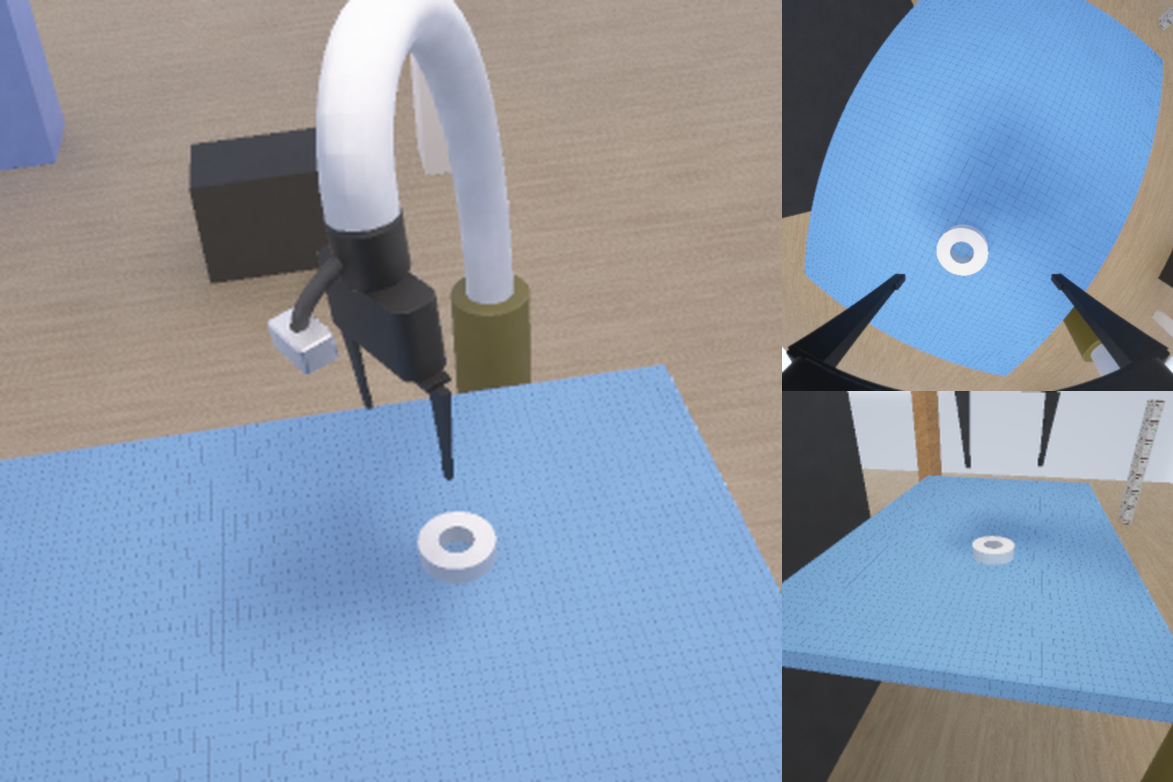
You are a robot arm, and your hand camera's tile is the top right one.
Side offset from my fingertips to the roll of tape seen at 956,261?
Around 2.9 centimeters to the left.
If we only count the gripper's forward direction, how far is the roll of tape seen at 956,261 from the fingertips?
11.9 centimeters along the approach axis.
